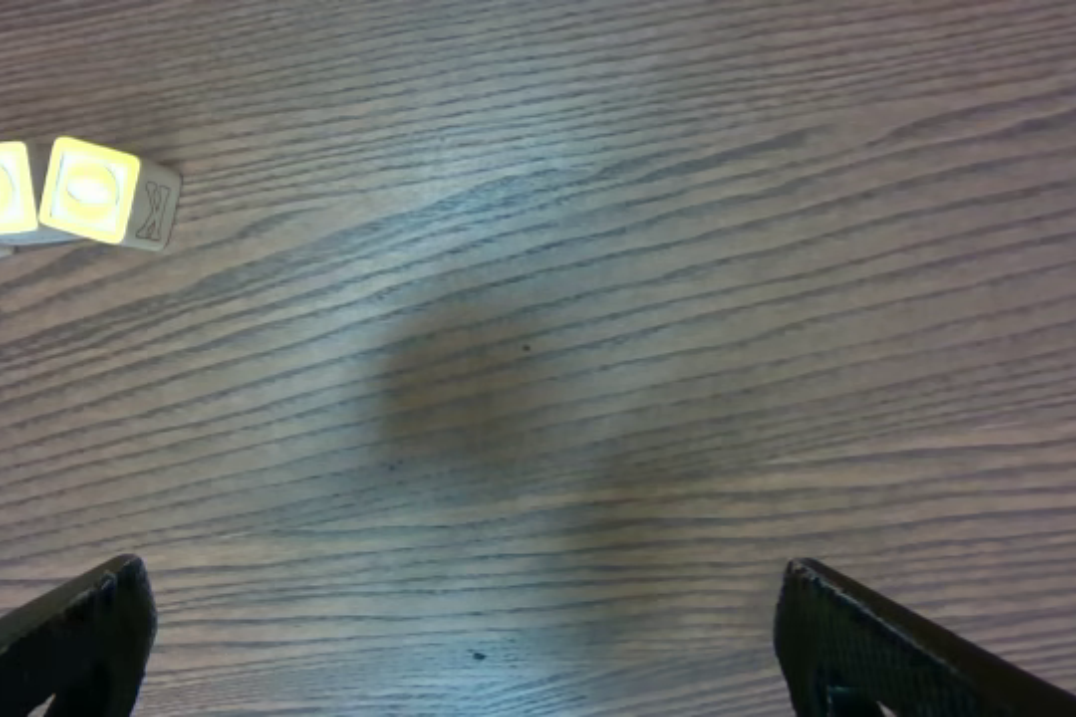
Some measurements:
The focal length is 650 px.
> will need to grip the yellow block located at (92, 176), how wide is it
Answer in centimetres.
My estimate is 2.9cm.
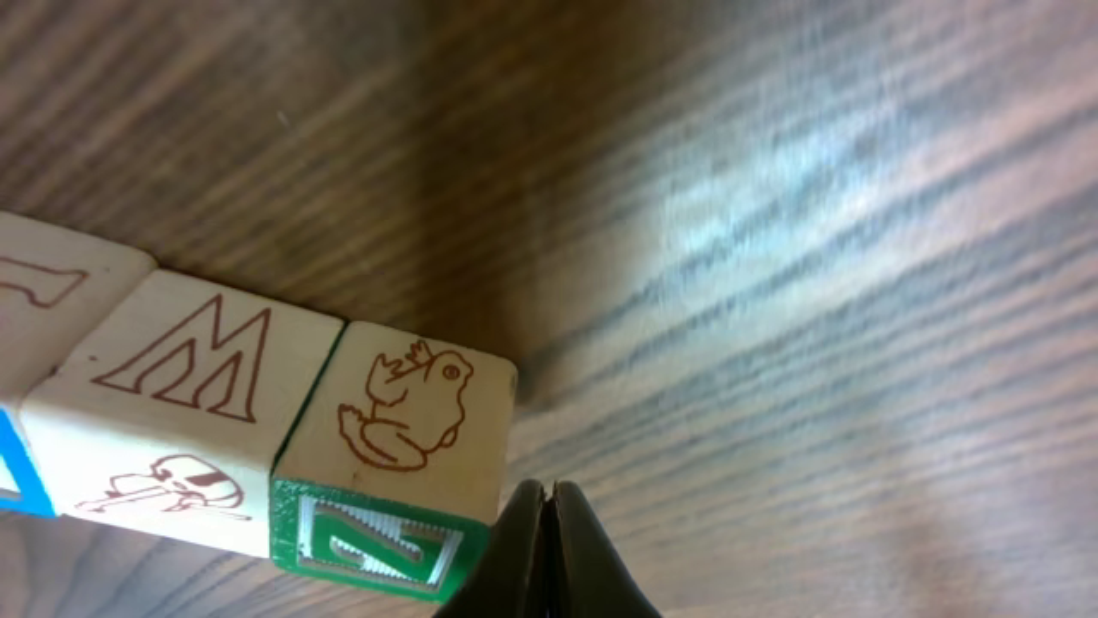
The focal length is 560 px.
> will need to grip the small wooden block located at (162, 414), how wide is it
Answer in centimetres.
My estimate is 3.1cm.
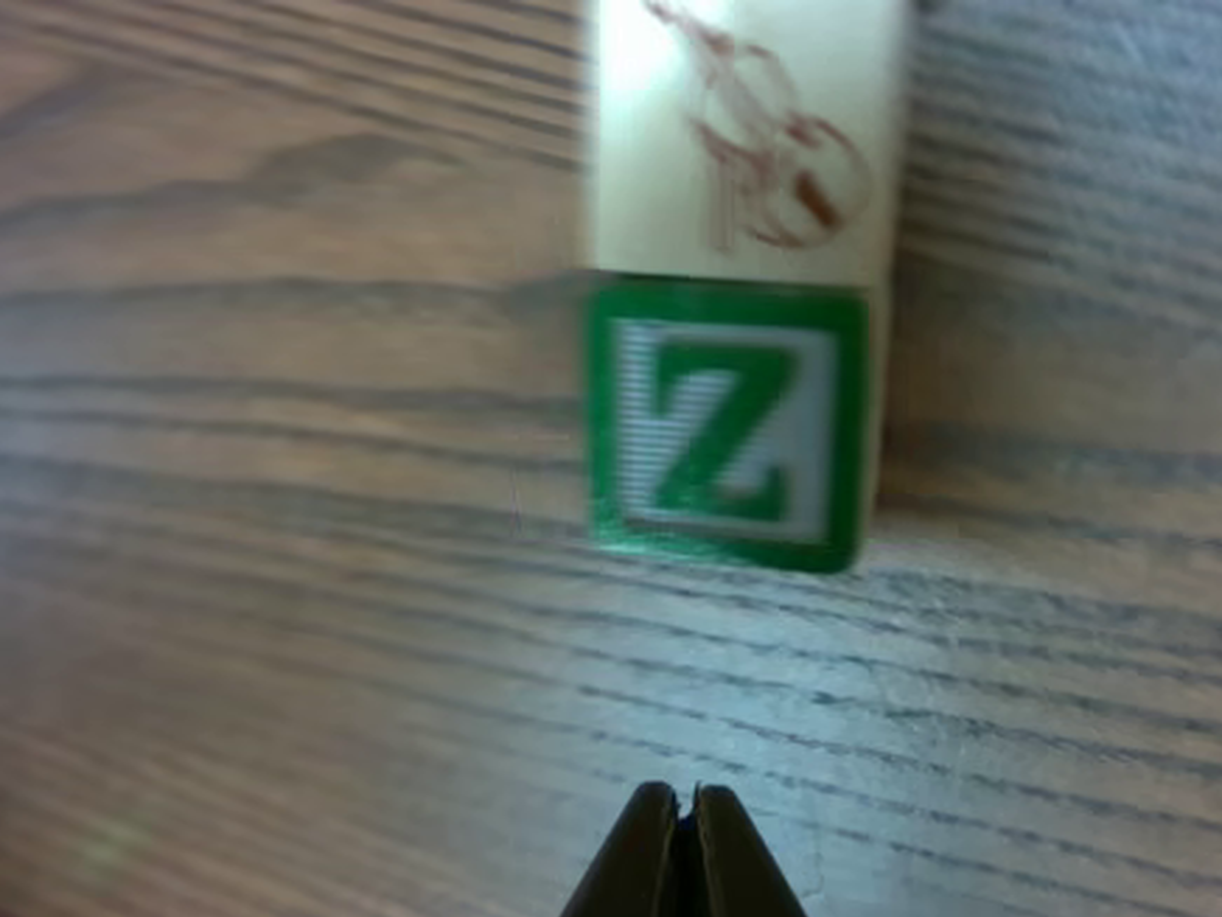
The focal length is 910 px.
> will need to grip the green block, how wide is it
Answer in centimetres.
My estimate is 2.9cm.
